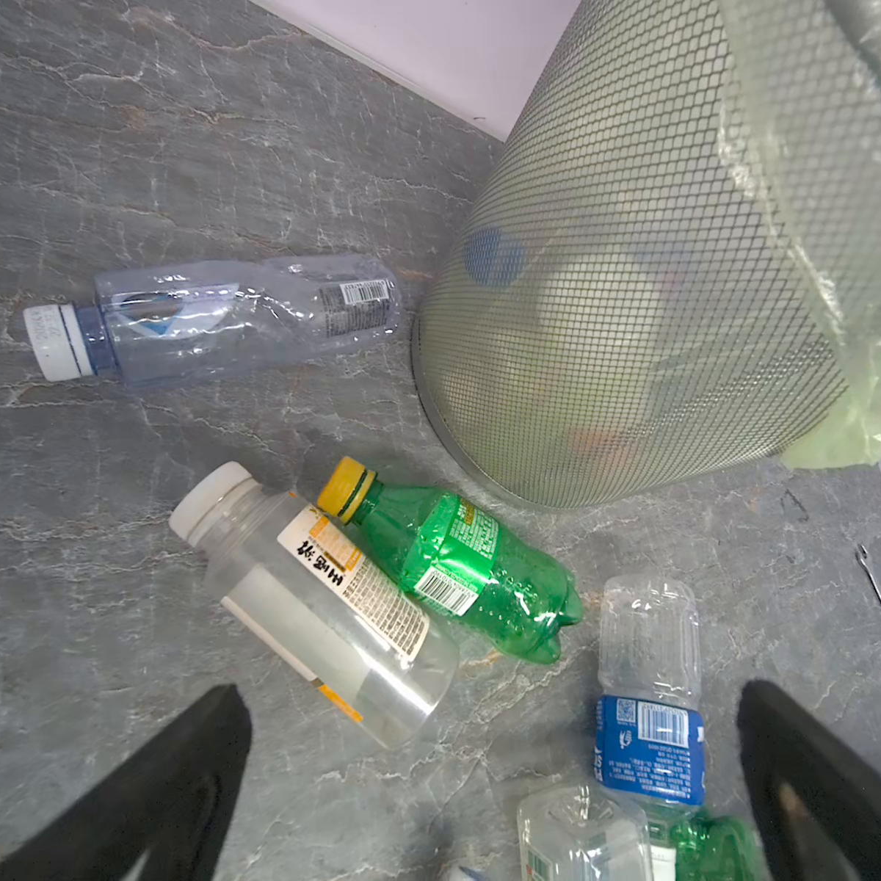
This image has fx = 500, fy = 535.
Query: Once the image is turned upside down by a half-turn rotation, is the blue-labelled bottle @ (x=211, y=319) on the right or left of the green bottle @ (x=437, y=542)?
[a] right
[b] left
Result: a
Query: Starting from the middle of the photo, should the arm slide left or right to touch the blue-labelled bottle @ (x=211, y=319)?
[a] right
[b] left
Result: b
